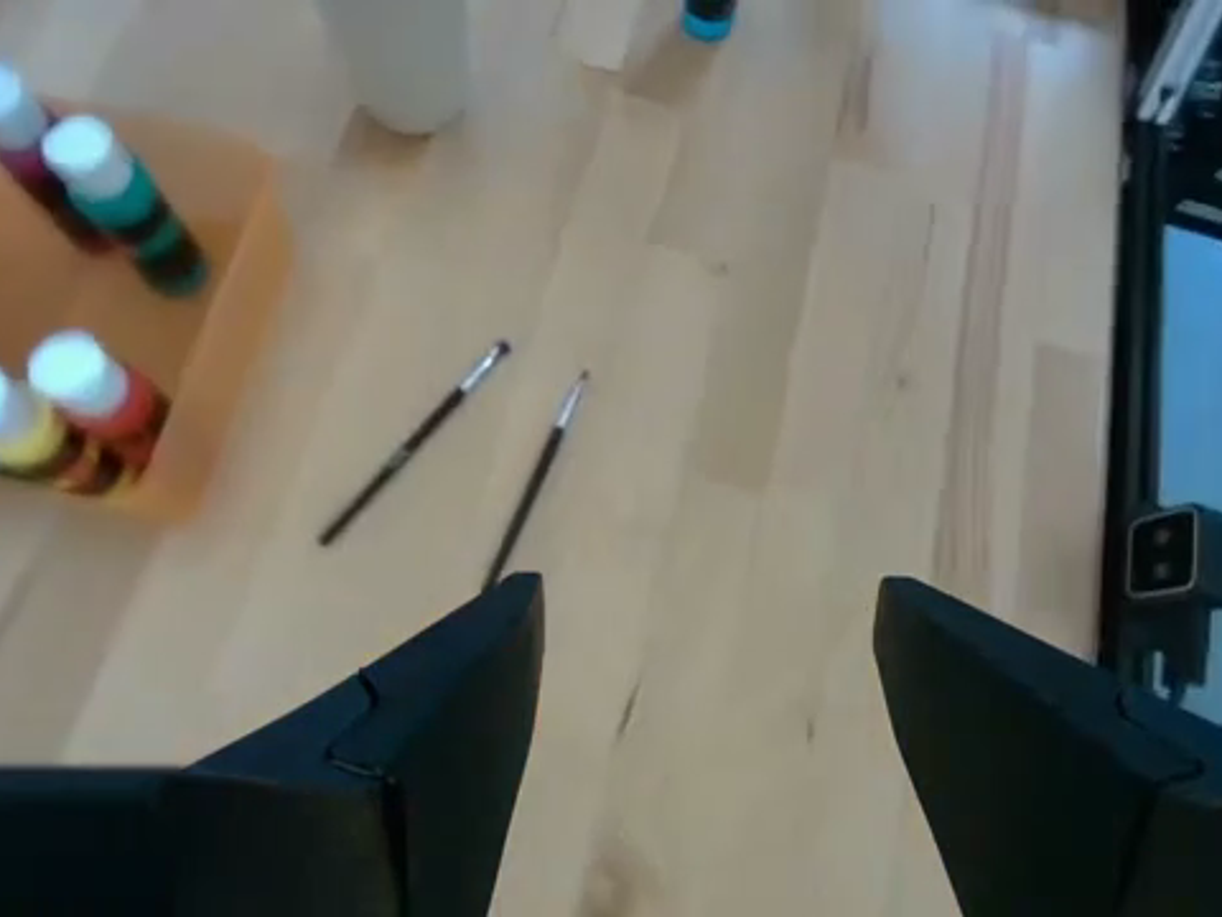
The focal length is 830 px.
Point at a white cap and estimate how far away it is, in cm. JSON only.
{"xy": [82, 154], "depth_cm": 34.3}
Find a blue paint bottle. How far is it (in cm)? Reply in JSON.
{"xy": [118, 194], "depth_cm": 36.0}
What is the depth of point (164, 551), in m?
0.391
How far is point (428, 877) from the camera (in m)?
0.067
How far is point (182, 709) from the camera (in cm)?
37.1
